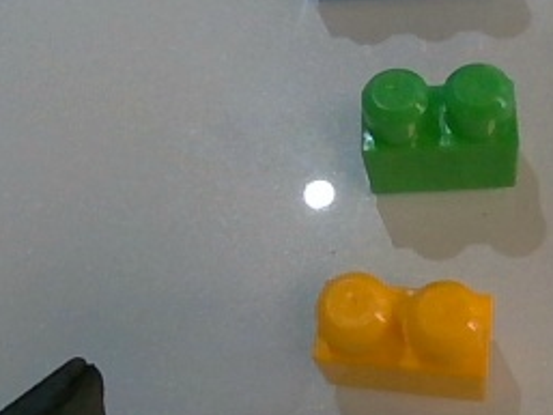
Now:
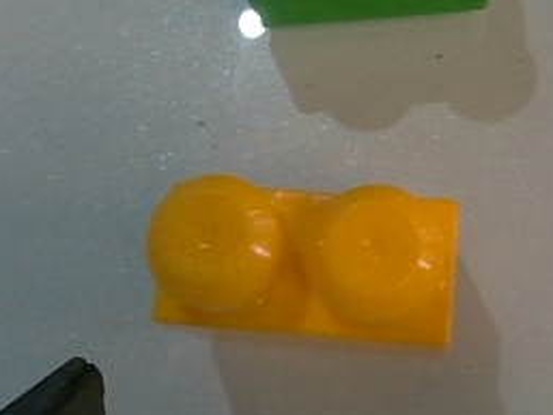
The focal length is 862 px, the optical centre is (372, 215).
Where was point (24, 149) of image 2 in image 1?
[219, 264]
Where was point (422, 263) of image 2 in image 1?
[471, 325]
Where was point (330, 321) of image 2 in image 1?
[416, 361]
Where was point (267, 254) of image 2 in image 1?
[383, 319]
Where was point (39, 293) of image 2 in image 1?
[226, 354]
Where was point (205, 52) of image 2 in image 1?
[335, 208]
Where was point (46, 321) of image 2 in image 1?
[229, 371]
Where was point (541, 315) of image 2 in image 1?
[546, 377]
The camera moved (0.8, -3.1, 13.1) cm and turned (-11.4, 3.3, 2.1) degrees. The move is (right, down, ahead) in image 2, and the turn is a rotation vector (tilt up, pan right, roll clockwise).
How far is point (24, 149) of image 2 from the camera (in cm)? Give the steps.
In image 1: (219, 264)
Lens distortion: small
With the camera's turn undone = (219, 264) rotated by (11.4, -3.3, -2.1) degrees = (164, 98)
Parallax in x = 164 - 24 = 140 px
Pixels from centre = 164 - 372 = -208 px
Depth = (focal length · move right - pixels from centre · move ahead) / parallax = (862 · 0.8 - (-208) · 13.1) / 140 = (689.6 - (-2724.8)) / 140 = 3414.4 / 140 = 24.4 cm
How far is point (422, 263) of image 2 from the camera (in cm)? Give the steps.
In image 1: (471, 325)
Lens distortion: small
With the camera's turn undone = (471, 325) rotated by (11.4, -3.3, -2.1) degrees = (421, 150)
Parallax in y = 150 - 263 = -113 px
Pixels from centre = 150 - 215 = -65 px
Depth = (focal length · move down - pixels from centre · move ahead) / parallax = (862 · (-3.1) - (-65) · 13.1) / (-113) = (-2672.2 - (-851.5)) / (-113) = -1820.7 / (-113) = 16.1 cm
